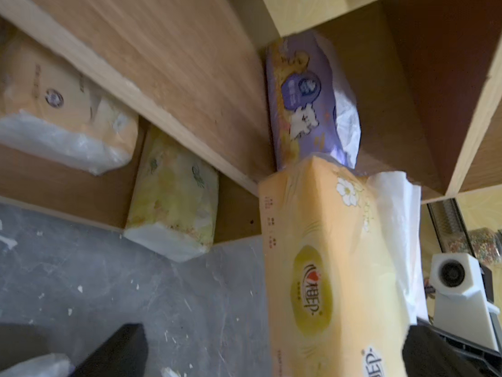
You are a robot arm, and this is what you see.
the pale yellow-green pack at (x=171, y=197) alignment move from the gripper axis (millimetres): left by 94 / down by 65
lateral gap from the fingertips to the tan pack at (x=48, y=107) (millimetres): left by 143
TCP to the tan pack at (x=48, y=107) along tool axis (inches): 5
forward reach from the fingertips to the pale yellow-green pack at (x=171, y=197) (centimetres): 18
